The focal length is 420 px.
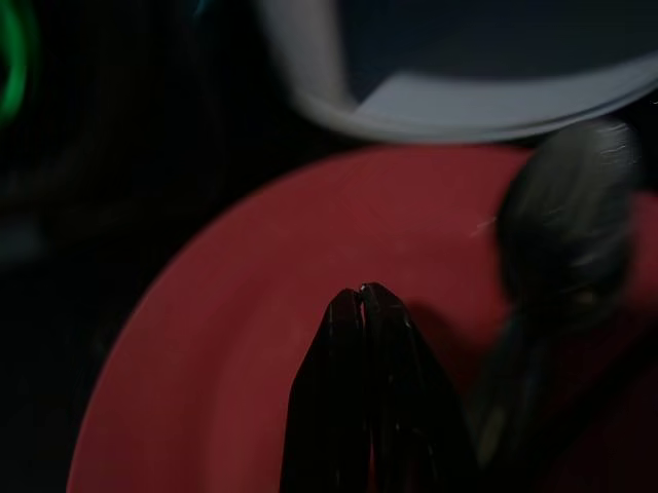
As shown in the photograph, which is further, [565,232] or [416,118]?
[416,118]

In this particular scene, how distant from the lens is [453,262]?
0.487 ft

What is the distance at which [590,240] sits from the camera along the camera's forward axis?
0.119 meters

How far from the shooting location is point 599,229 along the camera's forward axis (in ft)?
0.394

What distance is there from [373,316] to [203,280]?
8.8 cm

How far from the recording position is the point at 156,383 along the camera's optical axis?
14.1 centimetres

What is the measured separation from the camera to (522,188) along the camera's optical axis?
0.135 meters

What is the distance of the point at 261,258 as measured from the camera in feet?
0.525

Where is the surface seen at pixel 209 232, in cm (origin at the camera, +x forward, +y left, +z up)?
(15.8, 4.6, 0.4)

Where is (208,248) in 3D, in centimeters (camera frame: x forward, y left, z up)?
(15.7, 4.7, -0.1)

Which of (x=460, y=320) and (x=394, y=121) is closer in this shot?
(x=460, y=320)

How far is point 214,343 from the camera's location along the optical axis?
151mm

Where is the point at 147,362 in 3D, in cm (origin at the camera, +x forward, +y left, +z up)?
(14.3, 6.3, -4.0)

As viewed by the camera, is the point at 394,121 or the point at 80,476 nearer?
the point at 80,476

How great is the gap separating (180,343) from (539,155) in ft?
0.446

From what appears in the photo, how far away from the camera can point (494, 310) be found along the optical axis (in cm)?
13.5

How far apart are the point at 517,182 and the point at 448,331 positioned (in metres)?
0.054

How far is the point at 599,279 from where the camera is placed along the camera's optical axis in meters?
0.118

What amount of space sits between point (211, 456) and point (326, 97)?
159 millimetres

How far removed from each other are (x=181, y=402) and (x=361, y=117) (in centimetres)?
14.4

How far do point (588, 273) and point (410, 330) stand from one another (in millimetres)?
67
